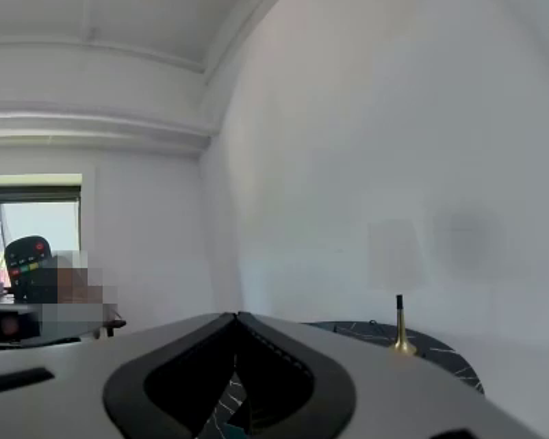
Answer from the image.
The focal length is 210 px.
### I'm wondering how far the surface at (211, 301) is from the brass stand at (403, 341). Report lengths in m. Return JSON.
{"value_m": 1.558}

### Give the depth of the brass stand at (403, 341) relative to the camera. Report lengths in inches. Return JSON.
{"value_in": 18.2}

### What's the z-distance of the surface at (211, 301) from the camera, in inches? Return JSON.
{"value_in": 66.3}

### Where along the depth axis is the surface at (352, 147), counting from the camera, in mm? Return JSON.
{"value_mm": 765}

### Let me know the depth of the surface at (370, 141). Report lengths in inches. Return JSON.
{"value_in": 28.1}

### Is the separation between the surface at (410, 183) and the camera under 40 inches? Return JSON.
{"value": true}

